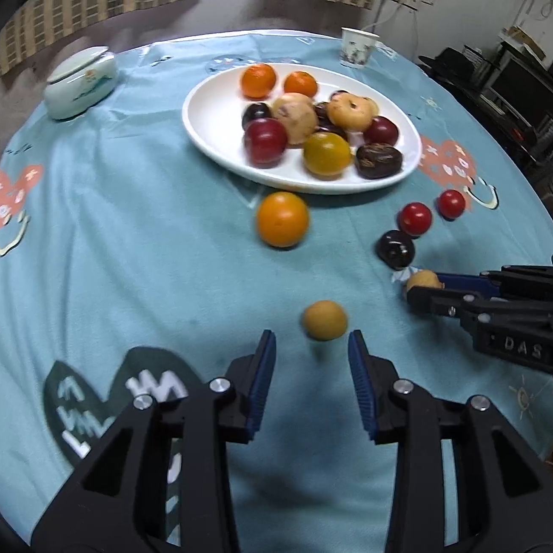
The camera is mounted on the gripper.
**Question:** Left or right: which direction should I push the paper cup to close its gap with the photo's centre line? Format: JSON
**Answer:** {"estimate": "left"}

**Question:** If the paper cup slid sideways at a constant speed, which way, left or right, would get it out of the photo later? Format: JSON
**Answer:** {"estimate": "left"}

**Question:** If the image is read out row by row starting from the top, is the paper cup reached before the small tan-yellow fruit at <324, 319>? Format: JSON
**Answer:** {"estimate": "yes"}

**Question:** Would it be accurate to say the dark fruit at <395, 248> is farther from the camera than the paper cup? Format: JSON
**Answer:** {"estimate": "no"}

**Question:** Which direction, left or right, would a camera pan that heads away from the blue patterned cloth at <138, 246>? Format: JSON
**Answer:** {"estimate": "right"}

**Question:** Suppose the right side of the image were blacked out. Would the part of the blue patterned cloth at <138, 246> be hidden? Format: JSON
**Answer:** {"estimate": "no"}

